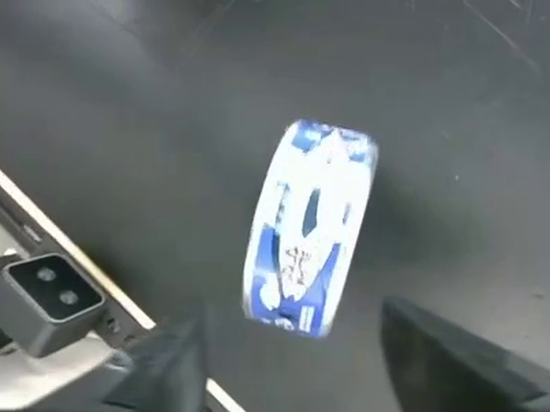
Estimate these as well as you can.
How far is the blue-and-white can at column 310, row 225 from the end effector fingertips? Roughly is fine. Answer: 0.04 m, roughly.
